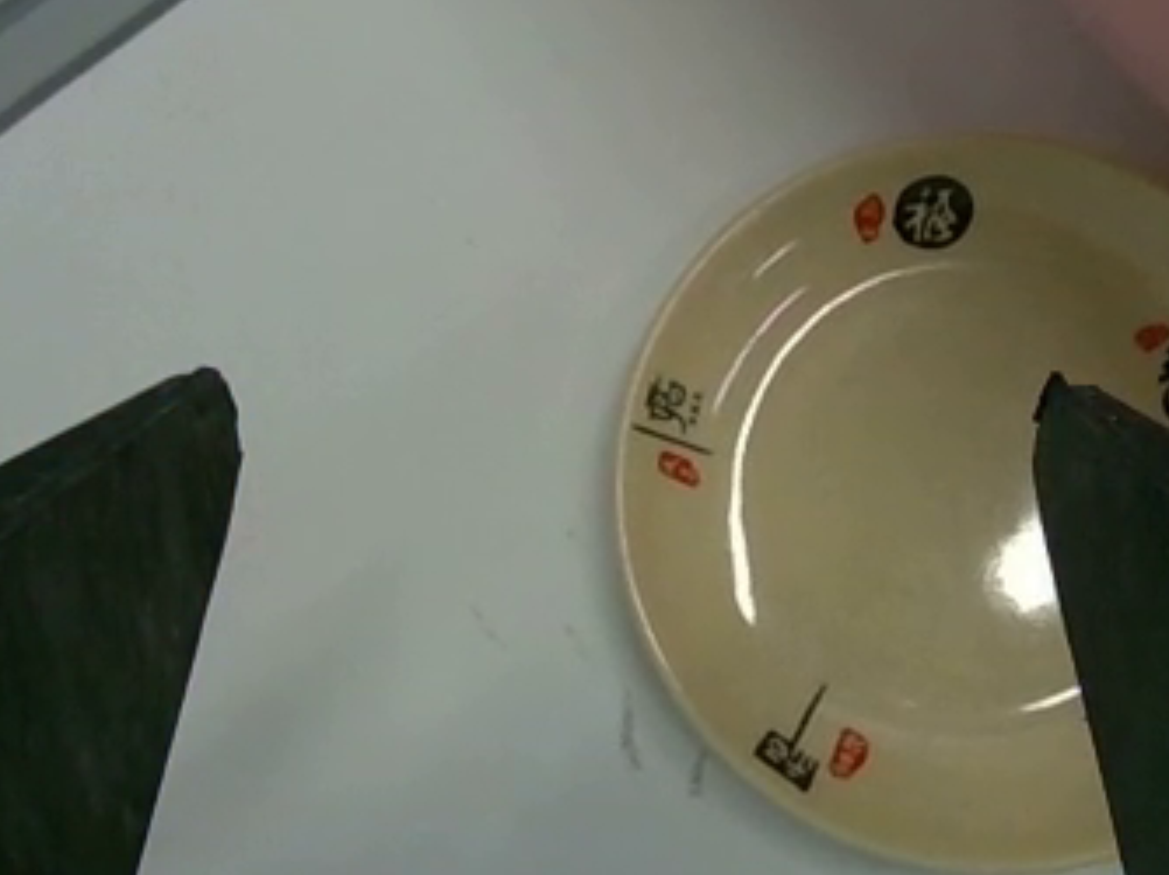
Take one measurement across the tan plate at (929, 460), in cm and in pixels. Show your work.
Real span ≈ 14.9 cm
Edges: (751, 782), (1157, 187)
Apparent span = sqrt((1157 - 751)^2 + (782 - 187)^2) = 720 px
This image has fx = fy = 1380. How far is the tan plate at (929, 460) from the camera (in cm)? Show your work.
Depth = focal length * real span / apparent span = 1380 * 14.9 / 720 = 28.6 cm
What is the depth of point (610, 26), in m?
0.337
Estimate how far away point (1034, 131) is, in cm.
31.6
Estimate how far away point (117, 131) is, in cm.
34.4
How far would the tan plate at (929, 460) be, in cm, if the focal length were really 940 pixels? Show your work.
Depth = focal length * real span / apparent span = 940 * 14.9 / 720 = 19.5 cm
